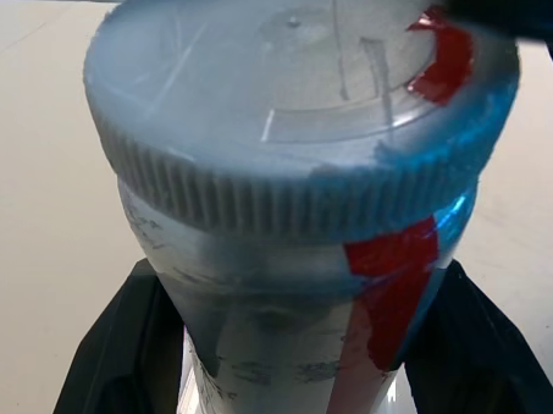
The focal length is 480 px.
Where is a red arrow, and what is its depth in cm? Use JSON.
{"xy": [442, 78], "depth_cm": 5.9}
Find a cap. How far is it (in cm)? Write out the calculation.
Pixel: (282, 93)
Edges: (87, 94), (514, 94)
Size in the image = 514 - 87 = 427 px
True size ≈ 5.3 cm
Distance = focal length · true size / size in the image = 480 · 5.3 / 427 = 6.0 cm
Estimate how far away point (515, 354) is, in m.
0.079
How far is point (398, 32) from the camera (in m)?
0.064
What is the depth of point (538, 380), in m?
0.075
